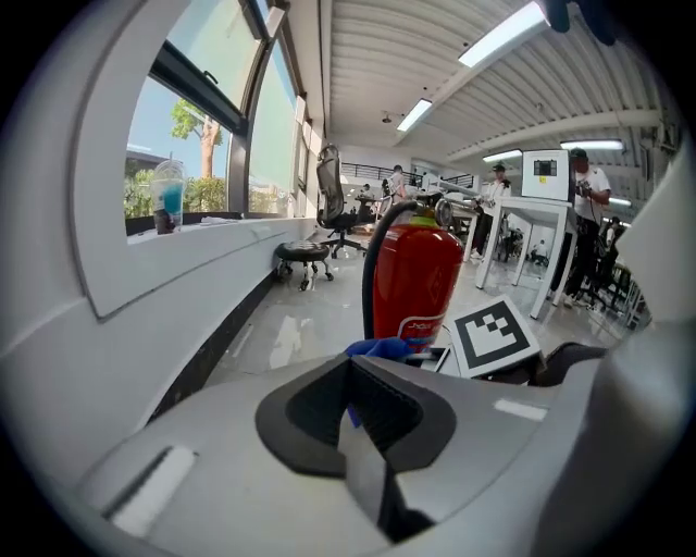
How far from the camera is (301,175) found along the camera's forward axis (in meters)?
2.857

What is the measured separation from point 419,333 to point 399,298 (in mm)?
60

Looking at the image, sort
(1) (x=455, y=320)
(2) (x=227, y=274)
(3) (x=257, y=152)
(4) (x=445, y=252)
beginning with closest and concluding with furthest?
1. (1) (x=455, y=320)
2. (4) (x=445, y=252)
3. (2) (x=227, y=274)
4. (3) (x=257, y=152)

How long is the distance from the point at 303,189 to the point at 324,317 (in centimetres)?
328.8

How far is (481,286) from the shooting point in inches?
45.07

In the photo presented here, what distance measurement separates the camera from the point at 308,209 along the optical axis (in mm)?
3466

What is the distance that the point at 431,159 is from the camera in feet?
14.077

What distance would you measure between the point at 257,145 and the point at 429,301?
1755mm

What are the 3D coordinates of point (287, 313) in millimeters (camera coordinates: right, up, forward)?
(-265, -162, 699)

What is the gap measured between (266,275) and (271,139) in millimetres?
1588

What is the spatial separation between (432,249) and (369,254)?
3.03 inches

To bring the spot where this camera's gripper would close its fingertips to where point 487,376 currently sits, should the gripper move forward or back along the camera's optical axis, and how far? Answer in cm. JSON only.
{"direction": "back", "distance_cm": 2.4}

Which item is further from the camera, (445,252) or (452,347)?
(445,252)

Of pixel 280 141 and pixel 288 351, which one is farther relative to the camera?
pixel 280 141

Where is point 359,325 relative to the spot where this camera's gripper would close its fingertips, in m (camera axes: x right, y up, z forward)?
(0.044, -0.147, 0.553)

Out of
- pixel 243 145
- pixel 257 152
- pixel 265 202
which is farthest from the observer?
pixel 265 202

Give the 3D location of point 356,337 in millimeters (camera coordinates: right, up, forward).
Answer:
(35, -227, 593)

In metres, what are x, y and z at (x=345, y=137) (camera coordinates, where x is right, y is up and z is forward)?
(-0.043, 3.979, 3.805)

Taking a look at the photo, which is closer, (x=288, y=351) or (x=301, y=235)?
(x=288, y=351)

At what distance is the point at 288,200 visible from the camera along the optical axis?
7.338 ft

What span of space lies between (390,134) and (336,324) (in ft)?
16.717

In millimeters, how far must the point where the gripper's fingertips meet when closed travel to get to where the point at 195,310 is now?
457

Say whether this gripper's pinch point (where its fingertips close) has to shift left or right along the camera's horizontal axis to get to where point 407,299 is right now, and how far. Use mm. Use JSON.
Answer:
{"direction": "right", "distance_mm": 72}

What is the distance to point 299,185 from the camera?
111.00 inches

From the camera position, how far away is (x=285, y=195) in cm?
212.9

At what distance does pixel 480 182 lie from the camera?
13.325 feet

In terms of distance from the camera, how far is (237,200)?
911mm
